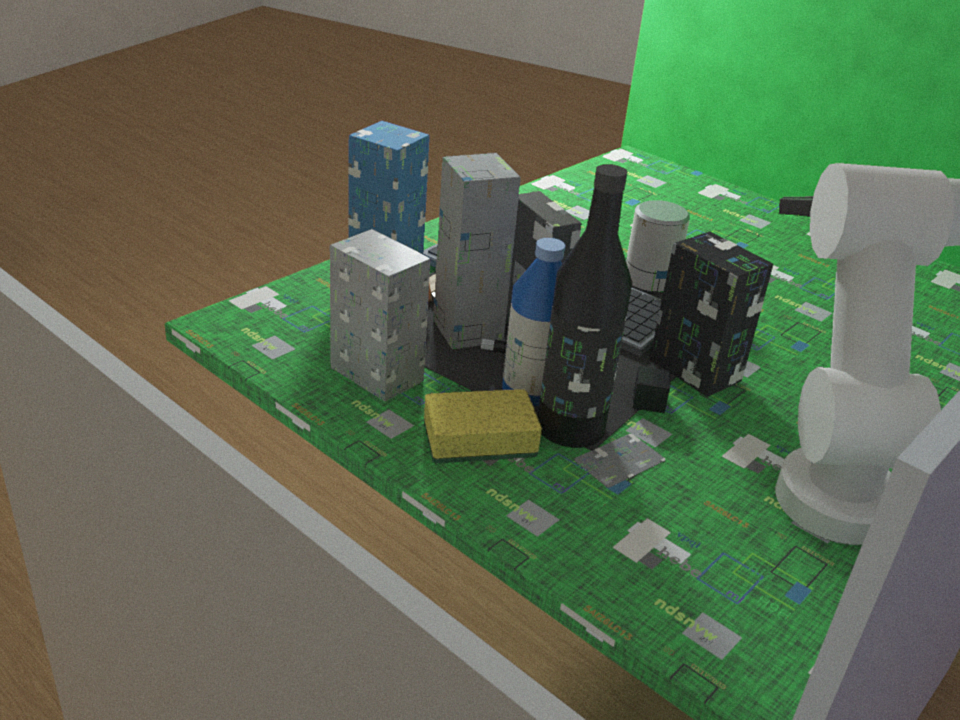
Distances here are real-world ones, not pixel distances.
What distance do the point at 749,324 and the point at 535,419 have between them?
0.291 meters

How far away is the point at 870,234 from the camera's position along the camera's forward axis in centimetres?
90.2

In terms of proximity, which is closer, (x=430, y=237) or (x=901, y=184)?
(x=901, y=184)

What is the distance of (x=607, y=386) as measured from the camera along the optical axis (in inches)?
39.88

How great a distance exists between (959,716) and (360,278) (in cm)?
137.6

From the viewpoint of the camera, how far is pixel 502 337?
1205 millimetres

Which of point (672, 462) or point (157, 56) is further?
point (157, 56)

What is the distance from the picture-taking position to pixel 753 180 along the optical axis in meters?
1.676

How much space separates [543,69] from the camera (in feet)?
15.489

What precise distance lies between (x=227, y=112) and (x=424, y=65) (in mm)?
1117

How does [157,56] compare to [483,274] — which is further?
[157,56]

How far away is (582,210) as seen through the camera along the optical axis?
1.563 metres

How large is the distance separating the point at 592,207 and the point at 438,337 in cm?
34.5

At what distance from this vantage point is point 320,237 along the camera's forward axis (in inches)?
120.18

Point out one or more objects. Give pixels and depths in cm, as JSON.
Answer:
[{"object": "block", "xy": [651, 389], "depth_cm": 109.3}]

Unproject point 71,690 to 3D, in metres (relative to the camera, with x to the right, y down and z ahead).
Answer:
(-0.537, 0.434, 1.280)

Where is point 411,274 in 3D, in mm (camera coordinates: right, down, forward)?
(-72, -90, 1029)

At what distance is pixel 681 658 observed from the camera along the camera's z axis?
2.685 feet
